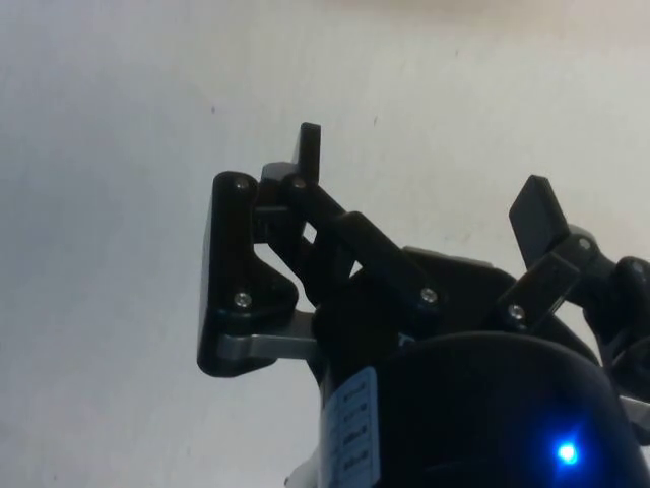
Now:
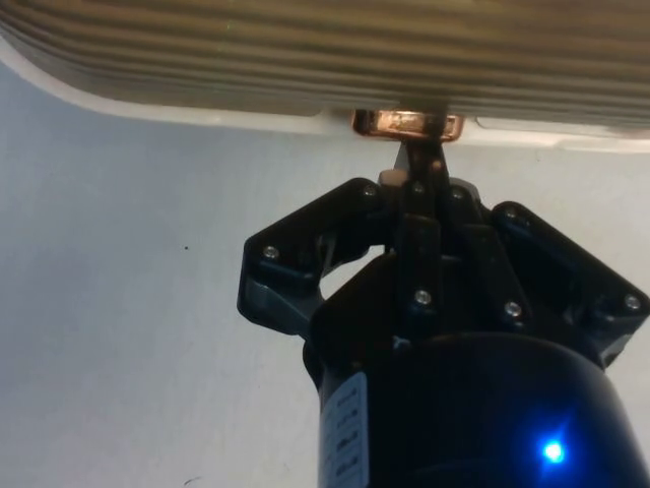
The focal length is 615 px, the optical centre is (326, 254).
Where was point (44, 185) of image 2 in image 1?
[76, 33]
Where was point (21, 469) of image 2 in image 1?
[45, 329]
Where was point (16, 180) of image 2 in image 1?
[50, 26]
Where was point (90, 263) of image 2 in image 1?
[119, 120]
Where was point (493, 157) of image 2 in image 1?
[520, 28]
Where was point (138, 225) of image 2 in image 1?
[167, 81]
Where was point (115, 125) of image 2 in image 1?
out of view
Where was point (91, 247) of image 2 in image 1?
[121, 102]
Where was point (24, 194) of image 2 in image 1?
[57, 42]
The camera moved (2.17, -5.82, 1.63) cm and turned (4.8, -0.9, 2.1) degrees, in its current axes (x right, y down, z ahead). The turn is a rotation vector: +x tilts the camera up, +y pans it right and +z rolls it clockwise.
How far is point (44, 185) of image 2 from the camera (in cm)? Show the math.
In image 1: (76, 33)
Lens distortion: small
Corrected for the turn = (76, 33) rotated by (-4.8, 0.9, -2.1) degrees = (87, 99)
Shift in y = 99 - 185 = -86 px
Pixels from centre = 99 - 254 = -155 px
Depth = (focal length * move down - pixels from centre * move ahead) / shift = (615 * (-5.82) - (-155) * 1.63) / (-86) = (-3579.3 - (-252.65)) / (-86) = -3326.65 / (-86) = 38.7 cm
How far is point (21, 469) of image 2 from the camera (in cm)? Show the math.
In image 1: (45, 329)
Lens distortion: small
Corrected for the turn = (45, 329) rotated by (-4.8, 0.9, -2.1) degrees = (57, 391)
Shift in y = 391 - 469 = -78 px
Pixels from centre = 391 - 254 = 137 px
Depth = (focal length * move down - pixels from centre * move ahead) / shift = (615 * (-5.82) - 137 * 1.63) / (-78) = (-3579.3 - 223.31) / (-78) = -3802.61 / (-78) = 48.8 cm
